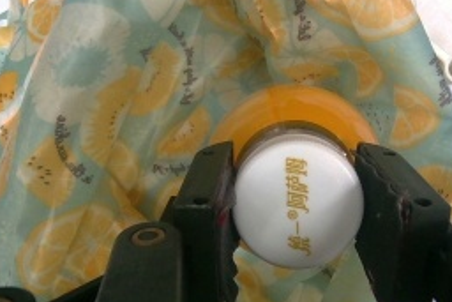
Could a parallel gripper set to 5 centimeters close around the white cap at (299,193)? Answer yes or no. yes
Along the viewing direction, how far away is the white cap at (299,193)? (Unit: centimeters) ~9.1 centimeters
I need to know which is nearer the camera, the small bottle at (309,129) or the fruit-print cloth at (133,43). the small bottle
